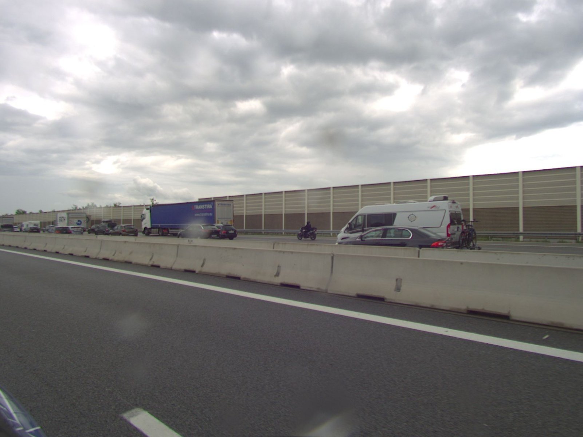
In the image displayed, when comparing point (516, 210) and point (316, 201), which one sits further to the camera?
point (316, 201)

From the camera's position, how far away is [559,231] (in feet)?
96.6

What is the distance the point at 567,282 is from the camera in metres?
5.02

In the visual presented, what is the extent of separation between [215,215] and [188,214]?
507 centimetres

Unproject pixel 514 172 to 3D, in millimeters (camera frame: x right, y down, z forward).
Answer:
(19496, -3944, 31811)

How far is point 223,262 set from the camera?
32.5 ft

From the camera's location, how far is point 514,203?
31912 mm

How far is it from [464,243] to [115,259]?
12.9 meters

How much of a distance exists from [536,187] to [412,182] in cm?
1086

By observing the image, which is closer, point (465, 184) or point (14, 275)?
point (14, 275)

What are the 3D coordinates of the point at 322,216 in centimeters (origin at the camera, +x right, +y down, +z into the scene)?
(387, -26, 4547)

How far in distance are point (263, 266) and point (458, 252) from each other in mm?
5410

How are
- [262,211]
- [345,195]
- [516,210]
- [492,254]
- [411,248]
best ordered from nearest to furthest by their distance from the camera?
1. [492,254]
2. [411,248]
3. [516,210]
4. [345,195]
5. [262,211]

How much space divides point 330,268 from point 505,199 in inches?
1217

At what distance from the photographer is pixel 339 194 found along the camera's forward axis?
44.1 m

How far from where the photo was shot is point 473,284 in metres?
5.79

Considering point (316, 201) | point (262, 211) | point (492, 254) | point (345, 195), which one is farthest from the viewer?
point (262, 211)

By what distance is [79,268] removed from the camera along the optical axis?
41.5ft

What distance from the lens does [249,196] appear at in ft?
178

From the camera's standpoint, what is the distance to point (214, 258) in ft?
33.7

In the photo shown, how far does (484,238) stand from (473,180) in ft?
68.4

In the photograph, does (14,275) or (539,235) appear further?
(539,235)

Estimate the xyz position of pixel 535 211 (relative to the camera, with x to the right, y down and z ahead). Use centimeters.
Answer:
(2059, -55, 3063)
